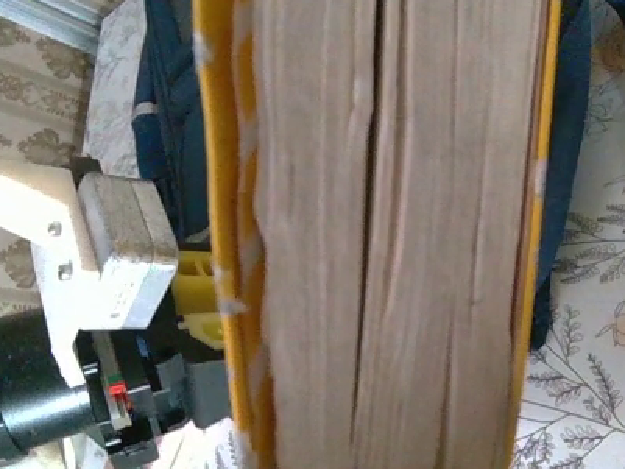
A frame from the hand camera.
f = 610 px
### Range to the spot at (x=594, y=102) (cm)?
Somewhere near 27.4 cm.

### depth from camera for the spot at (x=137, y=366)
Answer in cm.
23.5 cm.

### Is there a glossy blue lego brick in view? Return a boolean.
False

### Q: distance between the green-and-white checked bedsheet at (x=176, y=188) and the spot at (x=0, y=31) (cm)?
No green-and-white checked bedsheet in view, so I can't say.

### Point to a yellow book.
(x=381, y=228)

